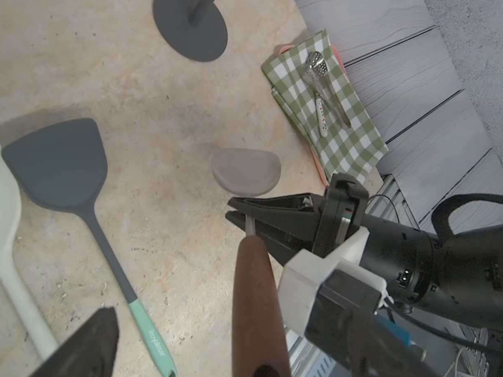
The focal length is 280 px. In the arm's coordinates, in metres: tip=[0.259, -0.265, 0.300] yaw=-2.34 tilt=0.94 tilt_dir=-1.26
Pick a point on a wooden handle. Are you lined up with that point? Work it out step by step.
Wooden handle: at (248, 359)
Spot straight below the gripper: (94, 275)
Offset right in the image ≈ 0.011 m
Offset up in the image ≈ -0.014 m
Image right, in the arm's axes = (cos(yaw), sin(yaw)) = (cos(-2.34), sin(-2.34)) = (-0.696, -0.718)
Image up, in the arm's axes = (-sin(yaw), cos(yaw)) = (0.718, -0.696)
Move = offset right * image right + offset up * image up = 0.011 * (-0.696, -0.718) + (-0.014) * (0.718, -0.696) = (-0.018, 0.002) m
Goal = tip + move = (0.259, -0.265) + (-0.018, 0.002) = (0.241, -0.263) m
Distance to move = sqrt((-0.018)^2 + 0.002^2) = 0.018 m
Lined up (within 0.02 m)? 0.018 < 0.02, so yes
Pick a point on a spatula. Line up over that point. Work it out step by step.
Spatula: at (55, 159)
Spot straight below the gripper: (94, 275)
Offset right in the image ≈ -0.058 m
Offset up in the image ≈ 0.112 m
Image right, in the arm's axes = (cos(yaw), sin(yaw)) = (cos(-2.34), sin(-2.34)) = (-0.696, -0.718)
Image up, in the arm's axes = (-sin(yaw), cos(yaw)) = (0.718, -0.696)
Move = offset right * image right + offset up * image up = -0.058 * (-0.696, -0.718) + 0.112 * (0.718, -0.696) = (0.121, -0.036) m
Goal = tip + move = (0.259, -0.265) + (0.121, -0.036) = (0.380, -0.301) m
Distance to move = sqrt(0.121^2 + (-0.036)^2) = 0.126 m
Lined up to begin with (within 0.02 m)? 0.126 >= 0.02, so no
